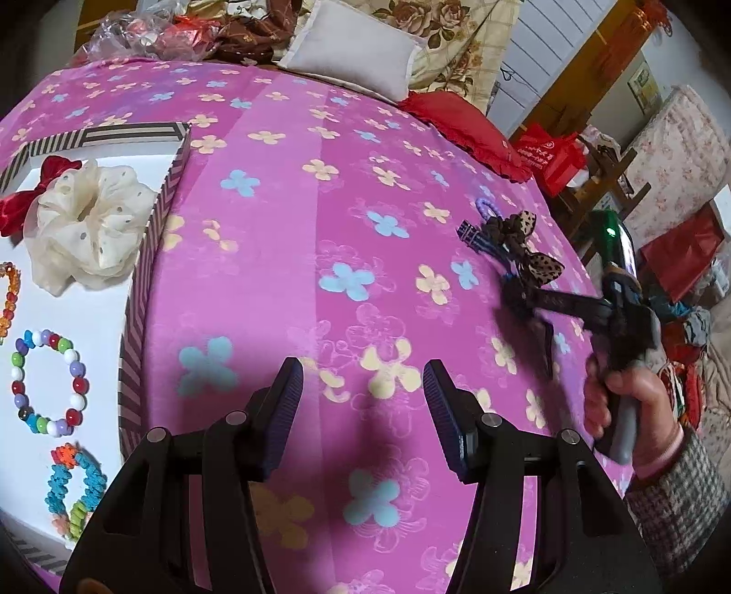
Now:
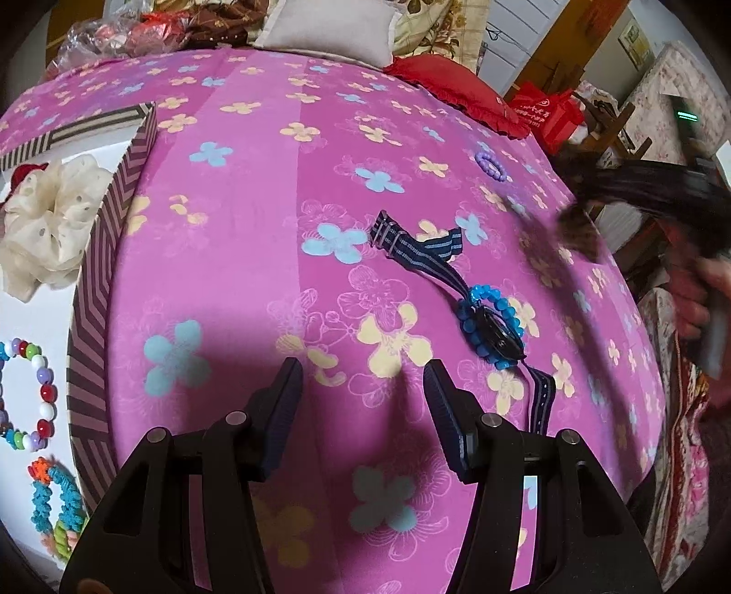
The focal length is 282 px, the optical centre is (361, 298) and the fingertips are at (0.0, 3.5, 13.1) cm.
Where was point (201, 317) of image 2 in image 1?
[231, 335]
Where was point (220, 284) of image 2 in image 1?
[248, 308]
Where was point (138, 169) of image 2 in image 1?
[174, 188]
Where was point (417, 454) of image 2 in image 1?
[402, 463]
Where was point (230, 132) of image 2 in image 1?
[257, 162]
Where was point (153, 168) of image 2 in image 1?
[186, 188]
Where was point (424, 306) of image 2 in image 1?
[417, 342]
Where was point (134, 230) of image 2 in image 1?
[169, 247]
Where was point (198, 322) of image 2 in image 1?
[229, 339]
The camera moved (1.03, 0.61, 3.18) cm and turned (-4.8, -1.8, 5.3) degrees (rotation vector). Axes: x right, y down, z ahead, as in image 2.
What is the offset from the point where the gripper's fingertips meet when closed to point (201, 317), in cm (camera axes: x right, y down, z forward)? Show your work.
Same point in image 1: (231, 335)
Lens distortion: too large to triangulate
Depth by eye ~ 12.5 cm
Right of the camera ~ -8.0 cm
Down from the camera ~ 0.9 cm
Offset = (right, down, depth) - fingertips = (-8.0, 0.9, 12.5) - (0.0, 3.5, 13.1) = (-8.0, -2.6, -0.6) cm
Between the fingers? no
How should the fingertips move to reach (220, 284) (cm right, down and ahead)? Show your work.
Same point in image 1: (248, 308)
Lens distortion: too large to triangulate
Depth by eye ~ 13.7 cm
Right of the camera ~ -7.5 cm
Down from the camera ~ -0.8 cm
Offset = (right, down, depth) - fingertips = (-7.5, -0.8, 13.7) - (0.0, 3.5, 13.1) = (-7.5, -4.3, 0.6) cm
Between the fingers? no
